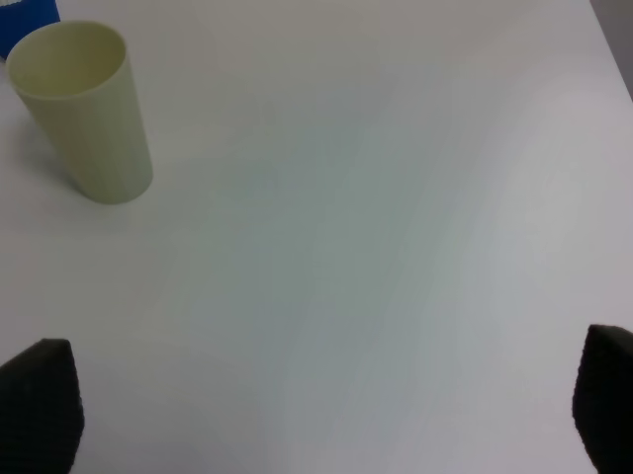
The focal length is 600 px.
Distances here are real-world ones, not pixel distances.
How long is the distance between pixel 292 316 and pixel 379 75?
27.3 centimetres

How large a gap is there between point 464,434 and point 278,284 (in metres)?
0.154

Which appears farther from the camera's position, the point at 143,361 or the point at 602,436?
the point at 143,361

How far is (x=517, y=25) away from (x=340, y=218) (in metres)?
0.327

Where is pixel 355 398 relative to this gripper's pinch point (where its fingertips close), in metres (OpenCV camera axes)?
(0.020, 0.069, 0.251)

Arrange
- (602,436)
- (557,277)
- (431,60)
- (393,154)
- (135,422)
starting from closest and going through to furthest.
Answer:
(602,436)
(135,422)
(557,277)
(393,154)
(431,60)

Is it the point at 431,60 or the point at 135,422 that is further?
the point at 431,60

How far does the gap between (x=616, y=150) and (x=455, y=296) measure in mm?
220

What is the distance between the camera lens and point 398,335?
400 mm

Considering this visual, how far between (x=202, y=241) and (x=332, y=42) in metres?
0.268

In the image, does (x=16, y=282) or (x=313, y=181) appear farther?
(x=313, y=181)

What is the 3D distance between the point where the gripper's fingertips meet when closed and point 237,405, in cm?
26.0

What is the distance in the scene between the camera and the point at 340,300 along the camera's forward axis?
41.4 cm

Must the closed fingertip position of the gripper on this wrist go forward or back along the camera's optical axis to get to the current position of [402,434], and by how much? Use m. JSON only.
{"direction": "forward", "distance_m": 0.239}

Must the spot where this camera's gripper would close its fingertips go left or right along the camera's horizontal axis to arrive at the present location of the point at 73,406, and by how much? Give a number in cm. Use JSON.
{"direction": "left", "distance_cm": 4.9}

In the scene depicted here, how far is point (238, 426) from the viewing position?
1.172 feet

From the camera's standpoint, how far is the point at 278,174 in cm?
48.4

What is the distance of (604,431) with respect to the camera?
0.370 feet

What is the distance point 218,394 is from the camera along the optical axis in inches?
14.51

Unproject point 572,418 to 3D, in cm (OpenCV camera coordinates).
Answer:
(15.4, 11.0, 37.1)

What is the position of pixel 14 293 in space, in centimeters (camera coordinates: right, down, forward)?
(-20.3, 3.8, 40.6)

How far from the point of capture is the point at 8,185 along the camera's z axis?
464 mm

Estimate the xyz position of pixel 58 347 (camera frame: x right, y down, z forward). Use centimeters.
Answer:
(-4.7, 2.0, 11.1)

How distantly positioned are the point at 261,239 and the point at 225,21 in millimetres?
280

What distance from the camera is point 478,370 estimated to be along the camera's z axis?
0.387 m

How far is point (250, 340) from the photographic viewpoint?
39.2cm

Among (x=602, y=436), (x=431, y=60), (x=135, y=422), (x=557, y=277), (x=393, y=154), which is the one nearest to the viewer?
(x=602, y=436)
